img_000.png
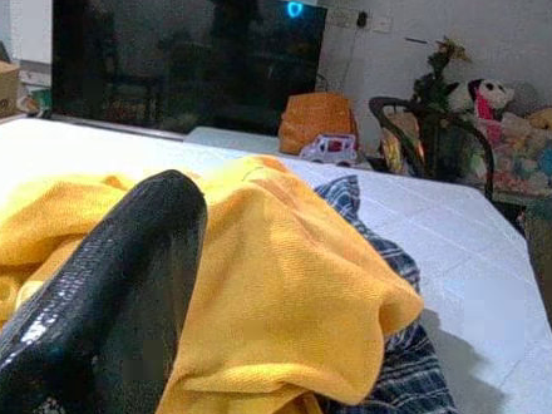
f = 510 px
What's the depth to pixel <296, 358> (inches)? Roughly 8 inches.
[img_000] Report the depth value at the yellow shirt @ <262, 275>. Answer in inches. Roughly 8 inches.
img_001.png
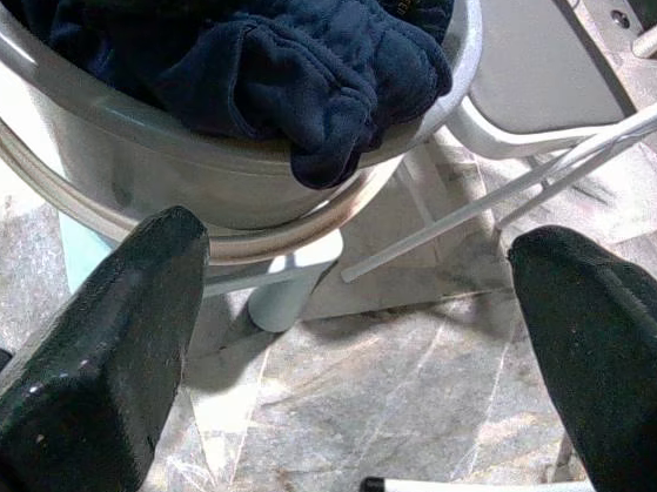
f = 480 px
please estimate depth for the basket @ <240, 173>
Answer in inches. Roughly 8 inches.
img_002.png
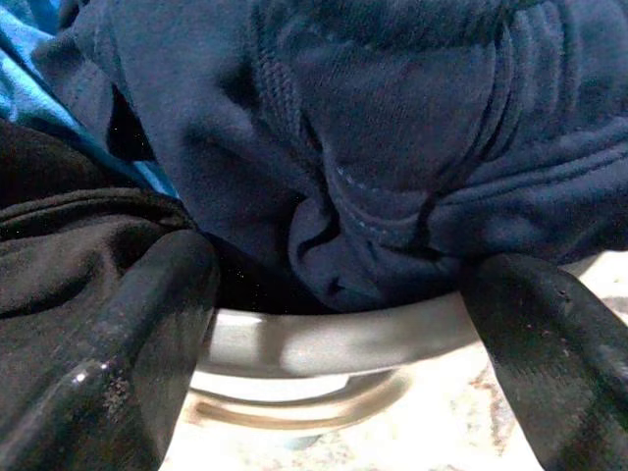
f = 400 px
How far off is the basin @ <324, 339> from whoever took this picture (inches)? Roughly 4 inches.
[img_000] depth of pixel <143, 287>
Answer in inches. Roughly 3 inches.
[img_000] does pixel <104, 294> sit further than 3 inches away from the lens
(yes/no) No.
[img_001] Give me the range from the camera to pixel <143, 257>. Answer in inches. Roughly 3 inches.
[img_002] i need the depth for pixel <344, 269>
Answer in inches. Roughly 4 inches.
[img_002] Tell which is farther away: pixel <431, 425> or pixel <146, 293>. Pixel <431, 425>.
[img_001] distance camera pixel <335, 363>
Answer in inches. Roughly 33 inches.
